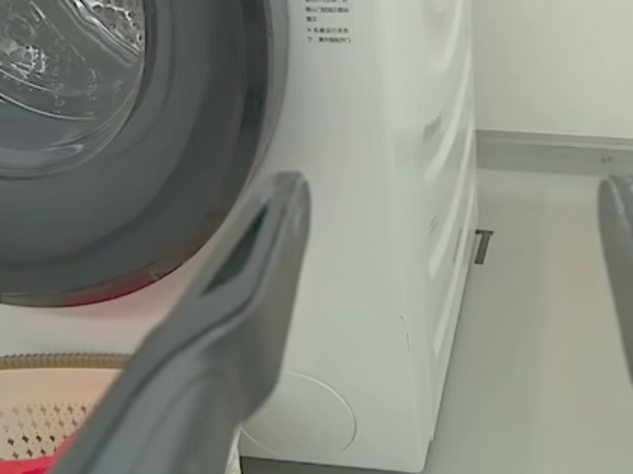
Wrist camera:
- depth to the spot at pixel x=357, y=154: 50.2 cm.
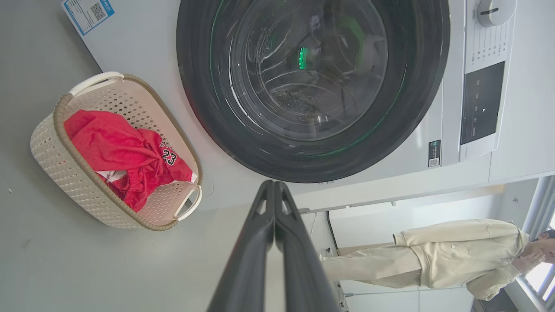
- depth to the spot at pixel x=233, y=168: 53.3 cm.
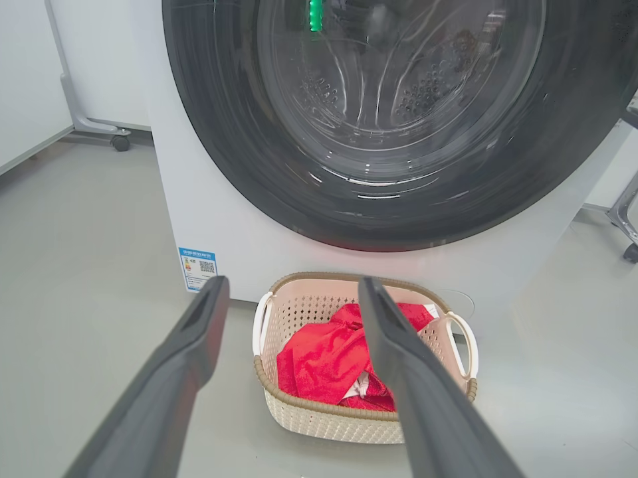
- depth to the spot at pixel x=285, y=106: 41.4 cm.
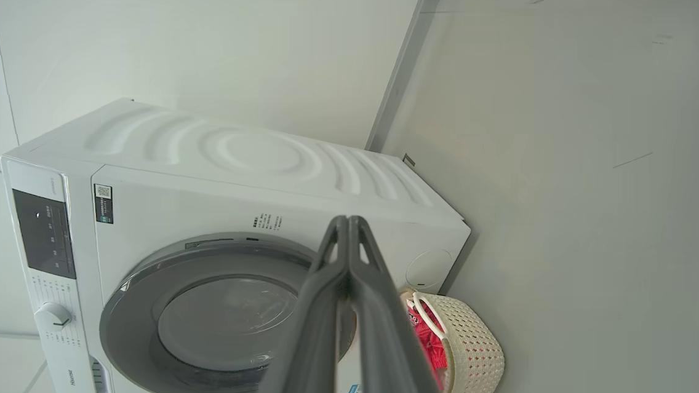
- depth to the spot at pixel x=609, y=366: 36.0 cm.
